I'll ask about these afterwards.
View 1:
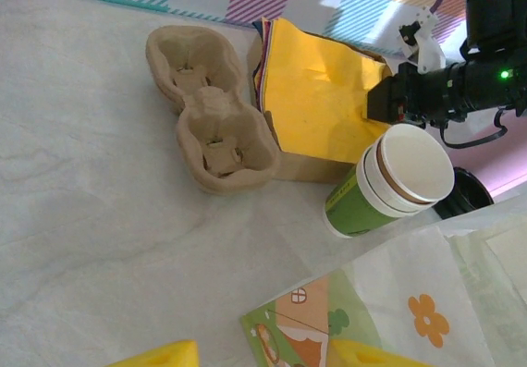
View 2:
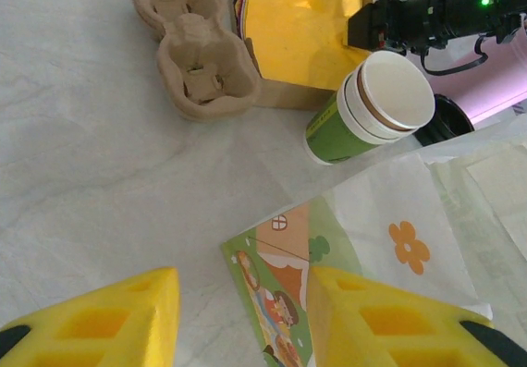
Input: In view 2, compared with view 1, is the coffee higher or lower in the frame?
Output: higher
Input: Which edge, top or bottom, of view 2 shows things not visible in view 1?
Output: bottom
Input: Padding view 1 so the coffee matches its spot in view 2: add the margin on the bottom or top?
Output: bottom
